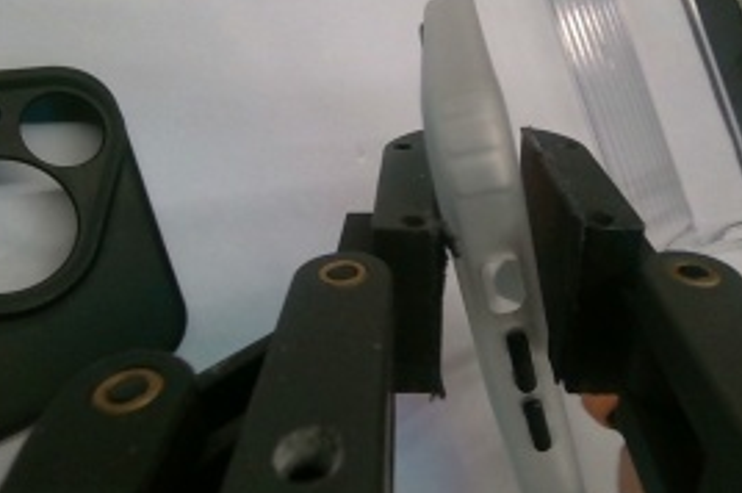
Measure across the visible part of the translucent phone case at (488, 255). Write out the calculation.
Actual size ≈ 1.2 cm
Opposite edges: (454, 262), (533, 246)
Size in the image = √((533 − 454)² + (262 − 246)²) = 81 px
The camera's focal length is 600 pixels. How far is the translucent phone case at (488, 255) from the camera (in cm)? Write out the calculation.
Depth = focal length × actual size ÷ size in the image = 600 × 1.2 ÷ 81 = 8.9 cm
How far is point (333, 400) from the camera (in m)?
0.054
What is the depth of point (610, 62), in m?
0.372
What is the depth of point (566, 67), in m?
0.335
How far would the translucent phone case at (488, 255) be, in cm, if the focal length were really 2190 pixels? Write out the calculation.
Depth = focal length × actual size ÷ size in the image = 2190 × 1.2 ÷ 81 = 32.4 cm
